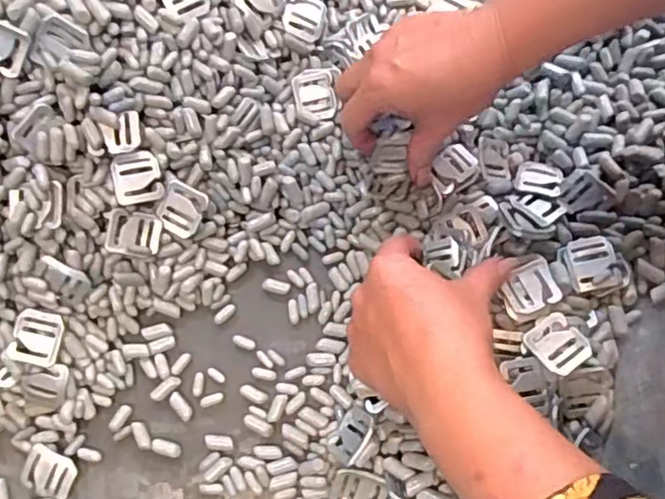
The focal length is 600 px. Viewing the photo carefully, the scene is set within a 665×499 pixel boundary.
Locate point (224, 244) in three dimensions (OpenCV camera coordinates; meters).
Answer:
(-0.078, -0.003, 0.435)

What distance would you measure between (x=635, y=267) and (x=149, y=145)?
340mm

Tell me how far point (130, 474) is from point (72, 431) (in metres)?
0.049

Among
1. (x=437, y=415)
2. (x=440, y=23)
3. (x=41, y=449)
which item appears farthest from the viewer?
(x=41, y=449)

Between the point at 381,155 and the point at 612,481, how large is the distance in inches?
10.02

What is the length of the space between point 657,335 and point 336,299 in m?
0.213

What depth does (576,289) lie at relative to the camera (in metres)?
0.400

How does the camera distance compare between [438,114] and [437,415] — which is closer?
[437,415]

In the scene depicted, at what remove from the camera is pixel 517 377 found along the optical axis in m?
0.368

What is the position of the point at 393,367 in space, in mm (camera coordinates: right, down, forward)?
(31, 61, 314)

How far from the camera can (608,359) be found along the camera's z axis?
15.39 inches

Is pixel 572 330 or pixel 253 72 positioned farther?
pixel 253 72

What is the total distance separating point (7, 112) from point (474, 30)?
11.45 inches

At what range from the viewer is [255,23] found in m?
0.434

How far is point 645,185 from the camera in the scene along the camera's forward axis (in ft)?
1.392

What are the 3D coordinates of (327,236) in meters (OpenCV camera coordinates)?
(-0.003, -0.009, 0.434)

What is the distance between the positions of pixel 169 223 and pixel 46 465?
180 millimetres

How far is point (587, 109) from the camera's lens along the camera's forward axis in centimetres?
44.5

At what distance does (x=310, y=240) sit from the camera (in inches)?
17.30

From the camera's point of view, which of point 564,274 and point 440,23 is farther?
point 564,274

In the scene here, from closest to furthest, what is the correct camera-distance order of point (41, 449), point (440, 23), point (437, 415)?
point (437, 415), point (440, 23), point (41, 449)

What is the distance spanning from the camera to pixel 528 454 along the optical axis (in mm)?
255

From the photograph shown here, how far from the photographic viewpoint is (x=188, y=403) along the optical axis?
0.413m
